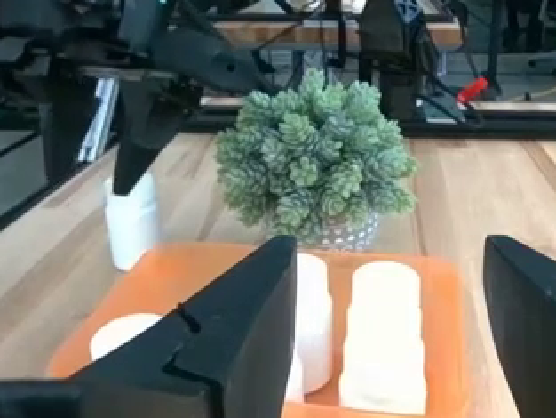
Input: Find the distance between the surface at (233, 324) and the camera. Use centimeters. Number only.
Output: 7.3
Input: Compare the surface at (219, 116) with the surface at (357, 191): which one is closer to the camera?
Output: surface at (357, 191)
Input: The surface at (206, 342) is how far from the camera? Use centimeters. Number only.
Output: 6.9
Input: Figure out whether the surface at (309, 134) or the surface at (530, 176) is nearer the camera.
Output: surface at (309, 134)
